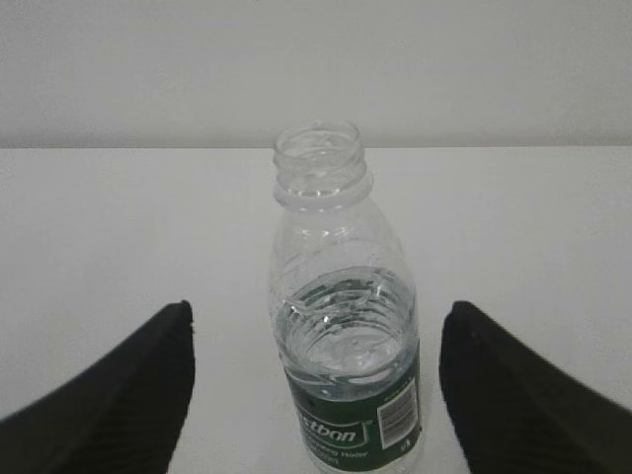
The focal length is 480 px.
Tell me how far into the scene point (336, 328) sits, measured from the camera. 178 mm
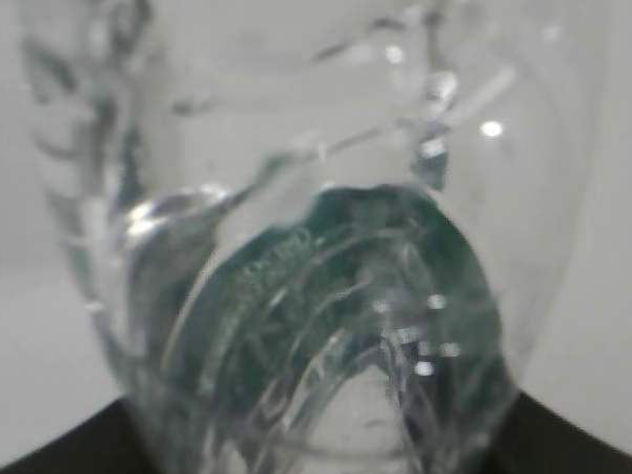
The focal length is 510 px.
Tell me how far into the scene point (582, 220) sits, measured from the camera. 293 mm
